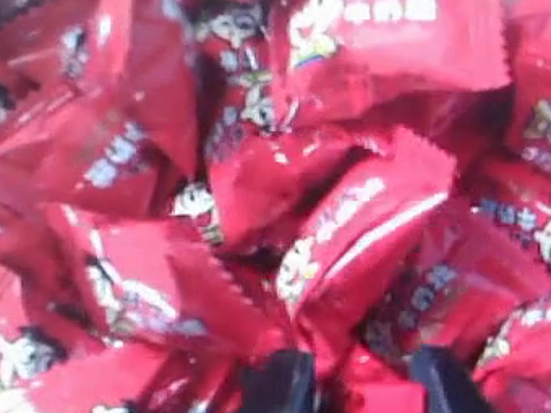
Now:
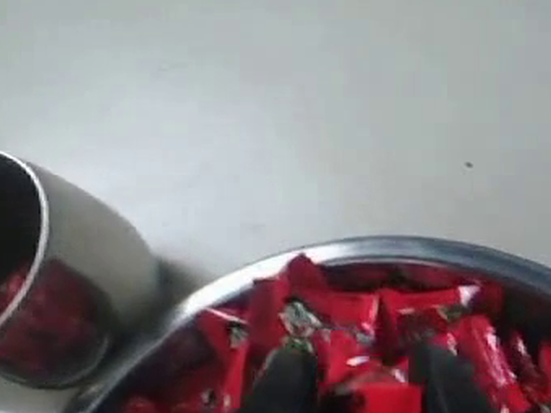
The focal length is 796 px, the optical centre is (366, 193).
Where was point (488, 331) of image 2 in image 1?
out of view
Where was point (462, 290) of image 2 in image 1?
out of view
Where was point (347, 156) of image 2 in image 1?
out of view
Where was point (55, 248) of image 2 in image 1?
out of view
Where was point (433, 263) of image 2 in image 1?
out of view
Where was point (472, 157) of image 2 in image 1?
out of view
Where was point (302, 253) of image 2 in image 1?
out of view
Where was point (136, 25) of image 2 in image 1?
out of view
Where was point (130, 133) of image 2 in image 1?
out of view
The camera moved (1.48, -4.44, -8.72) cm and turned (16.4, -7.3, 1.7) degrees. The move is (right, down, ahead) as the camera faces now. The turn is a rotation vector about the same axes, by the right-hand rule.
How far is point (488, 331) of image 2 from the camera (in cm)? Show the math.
Match in image 1: out of view, so can't triangulate
Estimated depth ≈ 22.5 cm
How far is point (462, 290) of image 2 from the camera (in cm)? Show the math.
Match in image 1: out of view, so can't triangulate
Estimated depth ≈ 23.1 cm
